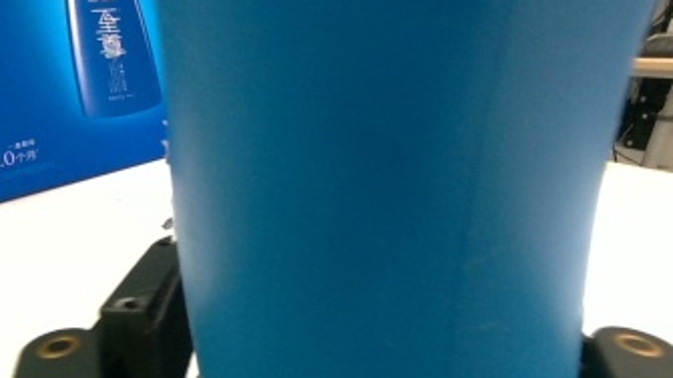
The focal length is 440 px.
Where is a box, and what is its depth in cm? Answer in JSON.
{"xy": [31, 71], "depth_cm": 30.4}
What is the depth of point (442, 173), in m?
0.043
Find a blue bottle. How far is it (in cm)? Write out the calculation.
Pixel: (113, 61)
Edges: (75, 58), (149, 48)
Apparent size = √((149 - 75)² + (58 - 48)²) = 75 px
True size ≈ 5.7 cm
Distance = focal length × true size / apparent size = 440 × 5.7 / 75 = 33.4 cm
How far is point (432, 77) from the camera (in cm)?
3.9
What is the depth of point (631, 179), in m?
0.302
